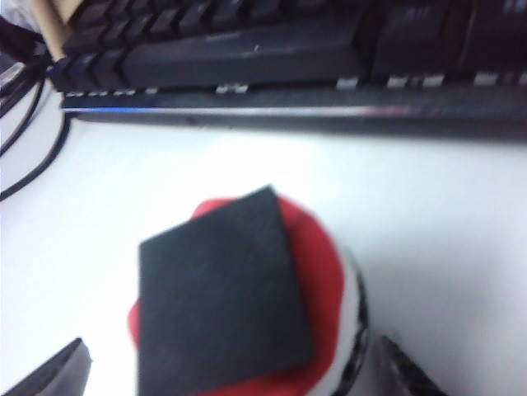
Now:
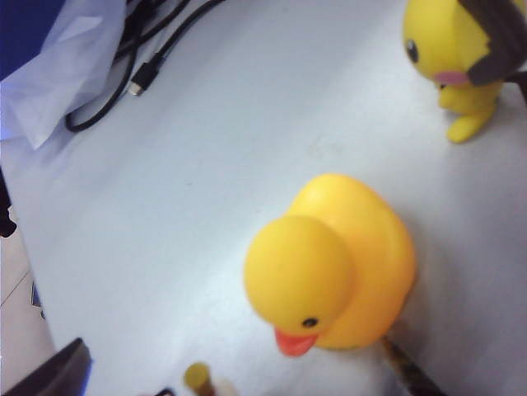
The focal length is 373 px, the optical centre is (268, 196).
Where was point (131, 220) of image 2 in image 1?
out of view
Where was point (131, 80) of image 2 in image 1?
out of view
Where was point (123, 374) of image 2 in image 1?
out of view
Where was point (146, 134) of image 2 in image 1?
out of view
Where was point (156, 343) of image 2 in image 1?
out of view
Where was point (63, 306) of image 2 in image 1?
out of view
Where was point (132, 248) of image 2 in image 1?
out of view
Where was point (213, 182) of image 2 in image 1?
out of view
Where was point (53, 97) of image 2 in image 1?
out of view
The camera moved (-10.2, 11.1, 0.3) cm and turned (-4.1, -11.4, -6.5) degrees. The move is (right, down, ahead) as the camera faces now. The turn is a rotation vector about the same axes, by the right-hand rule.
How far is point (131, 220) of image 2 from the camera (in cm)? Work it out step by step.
Same point in image 1: out of view, so can't triangulate
Depth by eye ~ 20.4 cm
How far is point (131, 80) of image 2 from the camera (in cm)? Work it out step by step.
Same point in image 1: out of view, so can't triangulate
Depth by eye ~ 27.2 cm
